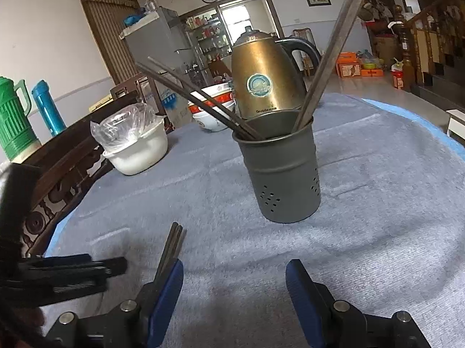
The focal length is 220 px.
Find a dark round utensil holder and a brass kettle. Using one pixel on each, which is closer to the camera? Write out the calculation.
Dark round utensil holder: at (282, 164), depth ≈ 19.0 cm
Brass kettle: at (268, 79), depth ≈ 39.3 cm
Depths: 19.0 < 39.3
Answer: dark round utensil holder
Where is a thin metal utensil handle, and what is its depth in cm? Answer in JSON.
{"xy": [142, 67], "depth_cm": 17.3}
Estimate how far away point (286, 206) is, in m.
0.221
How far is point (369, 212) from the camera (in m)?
0.206
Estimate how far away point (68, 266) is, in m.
0.142
